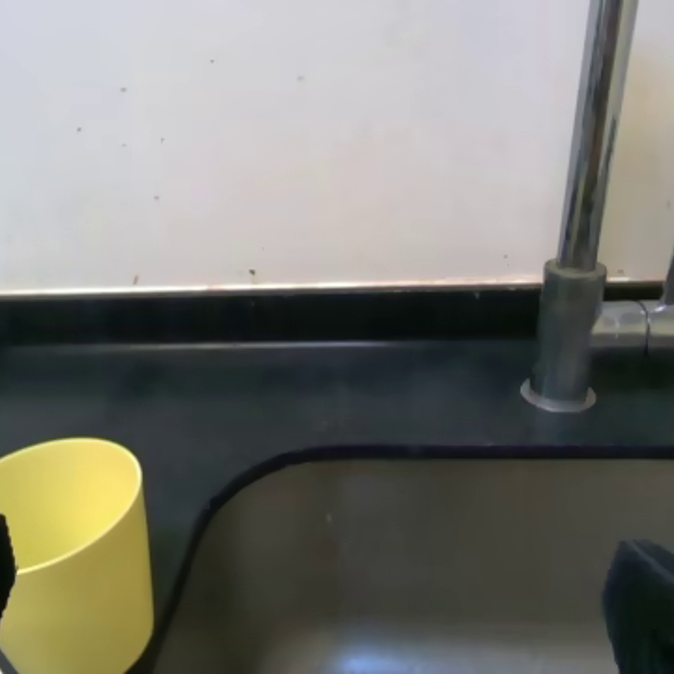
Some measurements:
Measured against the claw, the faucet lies right.
